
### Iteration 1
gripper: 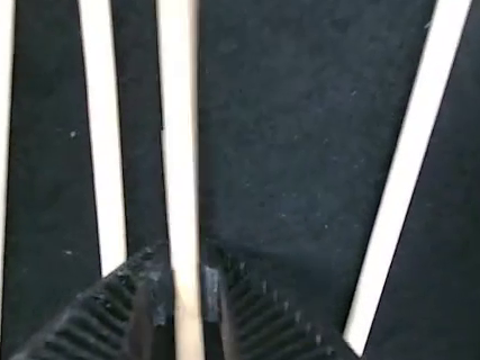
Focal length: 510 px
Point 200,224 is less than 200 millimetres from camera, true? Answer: Yes.
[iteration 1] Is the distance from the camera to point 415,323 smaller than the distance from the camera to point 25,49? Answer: No.

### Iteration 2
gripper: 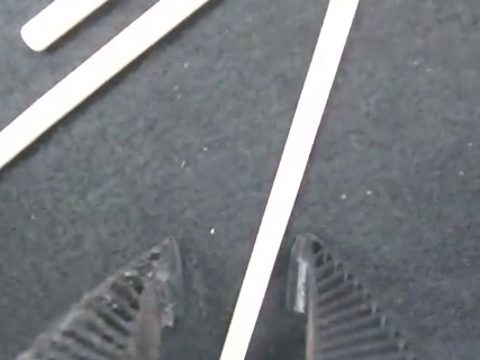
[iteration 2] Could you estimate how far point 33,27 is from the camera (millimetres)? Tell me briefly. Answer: About 110 millimetres from the camera.
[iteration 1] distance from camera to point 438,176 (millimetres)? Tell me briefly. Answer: Roughly 120 millimetres from the viewpoint.
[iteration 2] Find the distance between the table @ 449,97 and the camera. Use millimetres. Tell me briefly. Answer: The table @ 449,97 sits about 120 millimetres away.
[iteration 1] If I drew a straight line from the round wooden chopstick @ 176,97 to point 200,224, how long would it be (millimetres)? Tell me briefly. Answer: ~29 millimetres
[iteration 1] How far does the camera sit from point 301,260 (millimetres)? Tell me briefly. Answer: Looks like 121 millimetres.
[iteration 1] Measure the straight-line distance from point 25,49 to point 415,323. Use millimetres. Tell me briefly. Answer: Roughly 110 millimetres.
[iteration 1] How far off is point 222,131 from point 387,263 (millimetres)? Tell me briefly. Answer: About 51 millimetres, straight-line.
